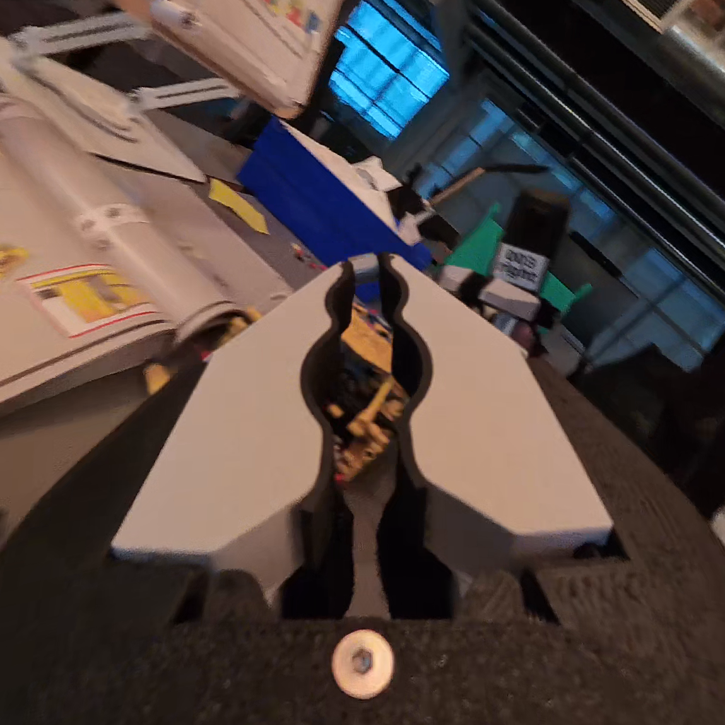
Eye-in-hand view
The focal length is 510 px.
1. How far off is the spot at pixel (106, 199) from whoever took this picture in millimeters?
Approx. 299 mm
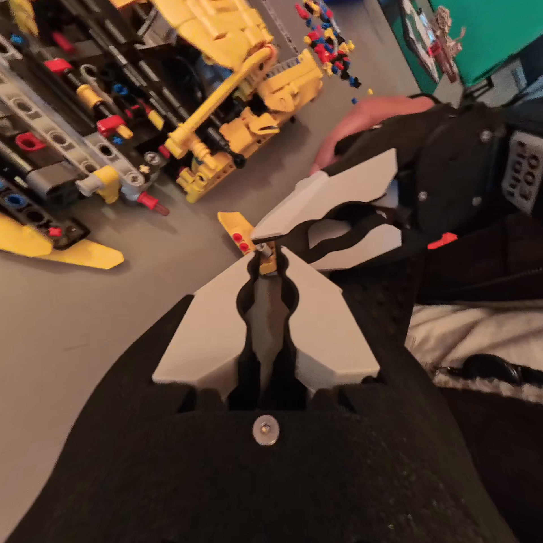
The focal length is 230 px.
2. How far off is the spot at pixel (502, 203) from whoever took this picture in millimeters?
Approx. 154 mm
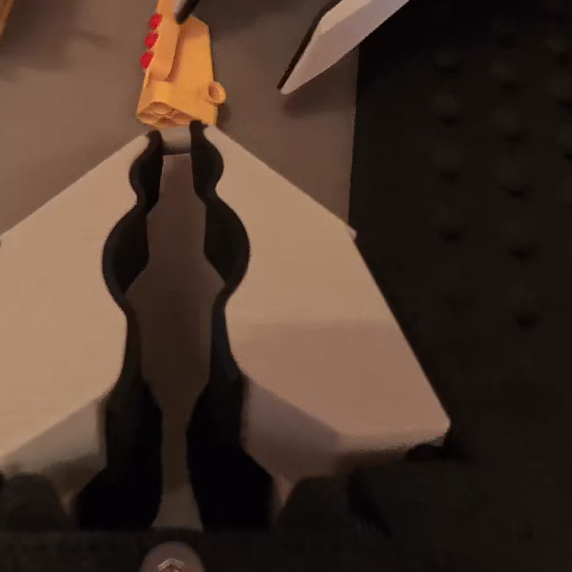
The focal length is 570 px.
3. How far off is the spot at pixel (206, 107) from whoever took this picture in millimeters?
Approx. 170 mm
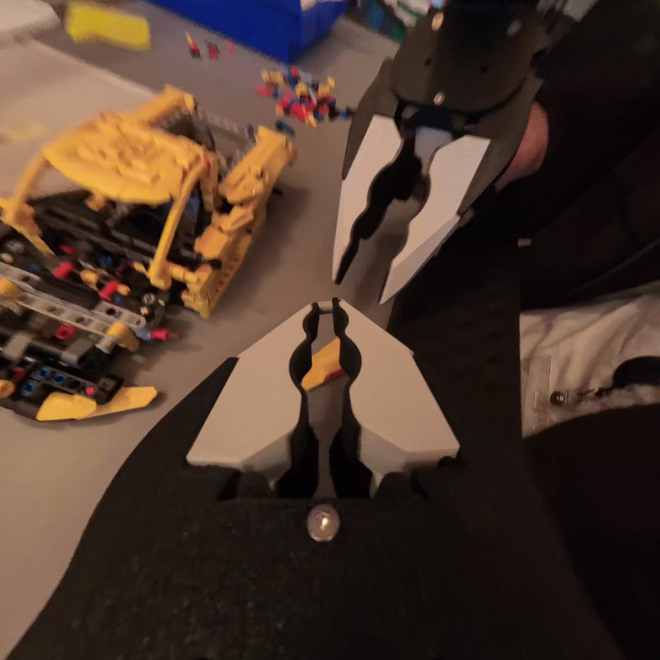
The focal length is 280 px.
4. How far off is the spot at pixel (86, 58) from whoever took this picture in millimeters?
Approx. 298 mm
